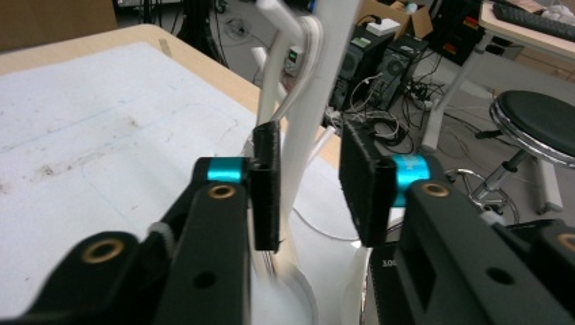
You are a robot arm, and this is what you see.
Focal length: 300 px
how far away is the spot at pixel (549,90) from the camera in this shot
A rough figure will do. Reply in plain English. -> Roughly 1.4 meters from the viewpoint.
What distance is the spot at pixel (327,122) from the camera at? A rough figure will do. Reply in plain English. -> 1.5 meters.
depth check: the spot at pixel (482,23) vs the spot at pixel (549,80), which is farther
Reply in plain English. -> The spot at pixel (549,80) is further.
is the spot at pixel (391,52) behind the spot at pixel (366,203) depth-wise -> yes
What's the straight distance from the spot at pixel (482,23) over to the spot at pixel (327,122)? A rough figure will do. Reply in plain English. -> Best guess: 0.7 meters.
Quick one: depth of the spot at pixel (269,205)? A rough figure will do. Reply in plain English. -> Roughly 0.1 meters from the viewpoint.
